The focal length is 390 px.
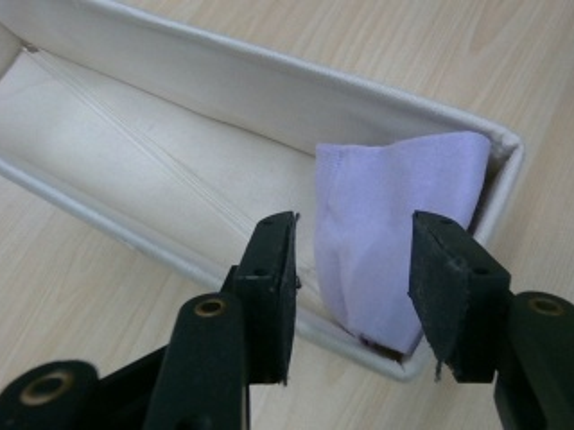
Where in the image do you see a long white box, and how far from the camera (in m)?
(212, 88), 0.237 m

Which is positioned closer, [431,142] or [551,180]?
[431,142]

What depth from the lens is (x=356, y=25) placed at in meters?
0.292

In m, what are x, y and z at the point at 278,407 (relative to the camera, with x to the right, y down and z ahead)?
(-0.004, 0.112, 0.226)

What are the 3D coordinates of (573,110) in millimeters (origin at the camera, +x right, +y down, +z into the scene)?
(185, -68, 234)

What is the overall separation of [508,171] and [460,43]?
7.03 inches

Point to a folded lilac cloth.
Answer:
(391, 223)

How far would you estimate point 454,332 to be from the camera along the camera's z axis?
74mm

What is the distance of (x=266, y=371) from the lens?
0.254ft

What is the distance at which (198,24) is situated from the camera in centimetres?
32.9

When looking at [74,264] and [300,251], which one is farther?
[74,264]

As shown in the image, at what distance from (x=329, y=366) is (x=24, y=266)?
9.11 inches

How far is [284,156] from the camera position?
0.843 feet

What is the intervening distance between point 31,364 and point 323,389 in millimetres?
197

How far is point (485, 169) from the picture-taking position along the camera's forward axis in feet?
0.451

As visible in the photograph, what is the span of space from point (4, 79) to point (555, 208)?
426mm

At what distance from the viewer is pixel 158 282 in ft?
0.880

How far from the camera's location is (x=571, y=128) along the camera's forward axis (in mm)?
231

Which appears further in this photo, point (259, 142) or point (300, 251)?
point (259, 142)
